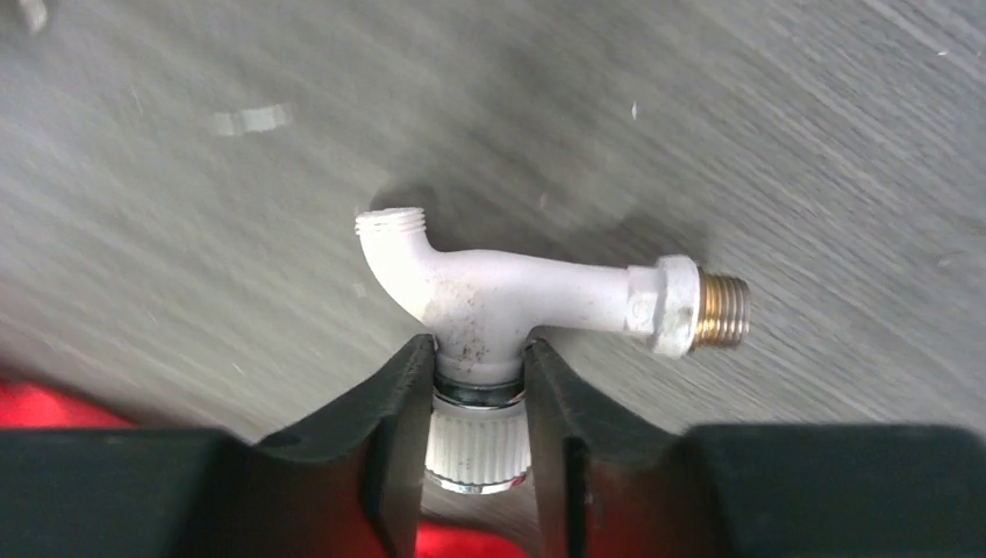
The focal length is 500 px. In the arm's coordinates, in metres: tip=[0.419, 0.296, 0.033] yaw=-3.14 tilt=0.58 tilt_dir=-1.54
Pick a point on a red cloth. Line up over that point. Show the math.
Red cloth: at (35, 407)
Where the gripper would land: (476, 346)
Gap right in the image ≈ -0.159 m
Gap up in the image ≈ -0.033 m
Image right, in the arm's axes = (cos(yaw), sin(yaw)) = (cos(-3.14), sin(-3.14)) = (-1.000, -0.002)
Image up, in the arm's axes = (-sin(yaw), cos(yaw)) = (0.002, -1.000)
Move = gap right · image right + gap up · image up = -0.159 · (-1.000, -0.002) + (-0.033) · (0.002, -1.000) = (0.159, 0.033) m
Goal = tip + move = (0.419, 0.296) + (0.159, 0.033) = (0.578, 0.329) m
Length of the move = √(0.159² + 0.033²) = 0.162 m
Lined up before moving (within 0.02 m)? 0.162 ≥ 0.02, so no
